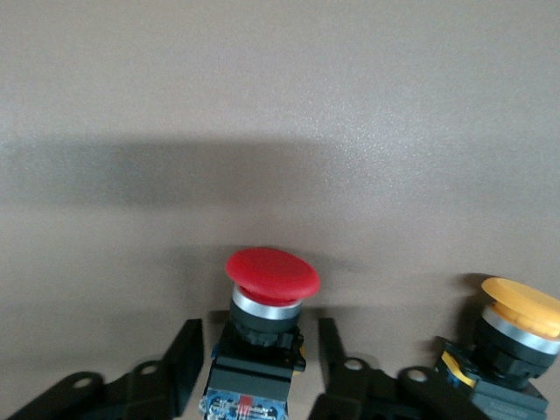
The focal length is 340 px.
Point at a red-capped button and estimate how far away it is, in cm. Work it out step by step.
Pixel: (273, 277)
Edge pixels: (226, 270), (319, 283)
Size in pixels = √((319 - 226)² + (283 - 270)²) = 94 px
Real size ≈ 3.7 cm
Distance = focal length · real size / size in pixels = 340 · 3.7 / 94 = 13.4 cm
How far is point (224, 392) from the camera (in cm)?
13.1
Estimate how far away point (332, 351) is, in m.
0.127
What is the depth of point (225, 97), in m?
0.140
